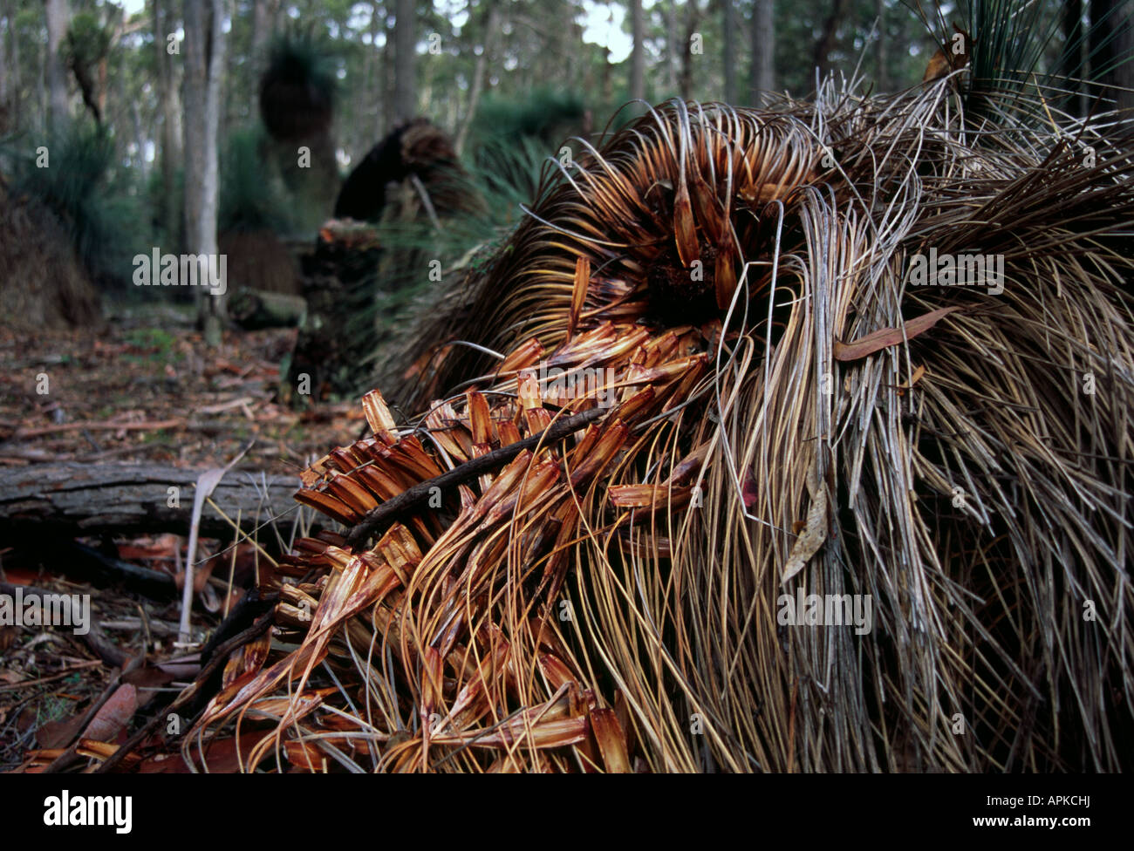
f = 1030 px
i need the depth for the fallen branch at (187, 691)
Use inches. I'd say 44.2in.
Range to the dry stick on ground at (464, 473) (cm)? I'd estimate 110.7cm.
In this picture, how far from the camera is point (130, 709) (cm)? Looks like 122.0cm.
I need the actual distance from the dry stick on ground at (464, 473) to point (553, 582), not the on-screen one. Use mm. I'd say 149mm.
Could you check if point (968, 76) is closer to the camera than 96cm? Nope.
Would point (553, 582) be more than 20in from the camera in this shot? Yep.
